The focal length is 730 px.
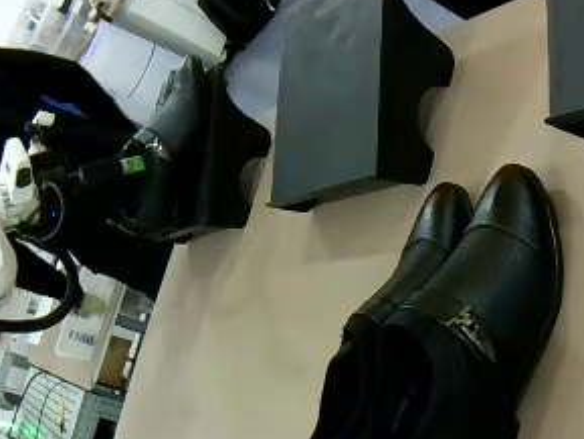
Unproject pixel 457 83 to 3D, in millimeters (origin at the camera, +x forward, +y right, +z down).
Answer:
(740, 170, -142)

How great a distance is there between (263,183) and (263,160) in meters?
0.047

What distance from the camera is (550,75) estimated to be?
0.511 meters

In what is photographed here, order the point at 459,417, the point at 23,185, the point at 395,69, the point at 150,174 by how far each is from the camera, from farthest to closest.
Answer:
the point at 150,174, the point at 23,185, the point at 395,69, the point at 459,417

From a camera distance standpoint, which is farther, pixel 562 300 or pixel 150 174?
pixel 150 174

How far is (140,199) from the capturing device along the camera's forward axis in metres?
1.085

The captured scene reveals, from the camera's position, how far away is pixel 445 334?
18.86 inches

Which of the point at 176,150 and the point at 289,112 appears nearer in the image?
the point at 289,112

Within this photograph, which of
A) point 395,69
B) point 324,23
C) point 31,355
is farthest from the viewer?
point 31,355

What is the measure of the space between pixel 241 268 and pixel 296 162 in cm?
25.1

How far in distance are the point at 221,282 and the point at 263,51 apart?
9.896ft

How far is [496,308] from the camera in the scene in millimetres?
489

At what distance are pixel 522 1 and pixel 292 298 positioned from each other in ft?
1.387

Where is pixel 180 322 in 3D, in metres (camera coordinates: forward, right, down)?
(1.139, -0.176, 0.160)

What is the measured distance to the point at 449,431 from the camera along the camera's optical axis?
45.9 centimetres

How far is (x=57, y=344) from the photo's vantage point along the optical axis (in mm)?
2383

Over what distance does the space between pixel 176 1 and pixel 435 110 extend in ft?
12.202

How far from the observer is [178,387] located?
1052mm

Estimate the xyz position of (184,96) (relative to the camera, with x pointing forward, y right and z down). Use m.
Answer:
(1.079, -0.160, -0.185)

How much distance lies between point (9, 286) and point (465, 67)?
2.173 ft

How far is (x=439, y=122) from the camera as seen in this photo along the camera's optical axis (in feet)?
2.422

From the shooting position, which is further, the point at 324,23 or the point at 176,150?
the point at 176,150

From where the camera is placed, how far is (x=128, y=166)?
106.2cm
